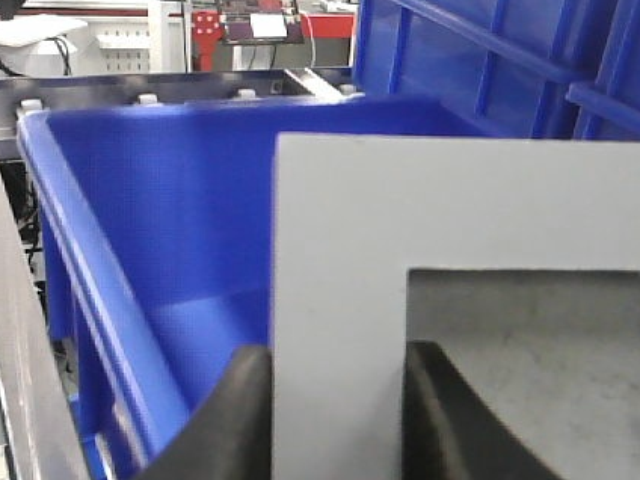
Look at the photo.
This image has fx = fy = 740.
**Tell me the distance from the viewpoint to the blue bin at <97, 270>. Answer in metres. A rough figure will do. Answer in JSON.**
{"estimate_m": 0.35}

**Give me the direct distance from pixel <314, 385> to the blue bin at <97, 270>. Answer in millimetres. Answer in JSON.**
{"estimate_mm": 264}

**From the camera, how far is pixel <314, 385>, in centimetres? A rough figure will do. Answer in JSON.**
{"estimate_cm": 11}

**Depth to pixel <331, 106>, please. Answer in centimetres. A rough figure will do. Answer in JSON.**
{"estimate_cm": 59}

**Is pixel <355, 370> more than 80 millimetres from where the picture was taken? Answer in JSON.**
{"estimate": true}

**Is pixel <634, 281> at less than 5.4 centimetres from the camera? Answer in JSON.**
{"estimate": false}

